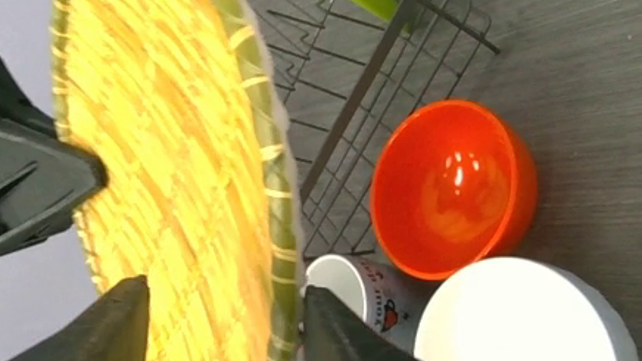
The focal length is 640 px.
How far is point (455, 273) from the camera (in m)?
0.367
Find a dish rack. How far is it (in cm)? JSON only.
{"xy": [324, 50], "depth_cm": 59.4}
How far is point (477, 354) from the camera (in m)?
0.360
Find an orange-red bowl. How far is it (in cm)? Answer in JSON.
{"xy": [454, 190], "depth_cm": 41.9}
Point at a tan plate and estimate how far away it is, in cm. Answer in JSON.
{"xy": [168, 105], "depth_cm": 21.0}
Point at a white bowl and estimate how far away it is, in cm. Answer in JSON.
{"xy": [523, 335], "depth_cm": 33.7}
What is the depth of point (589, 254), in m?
0.366
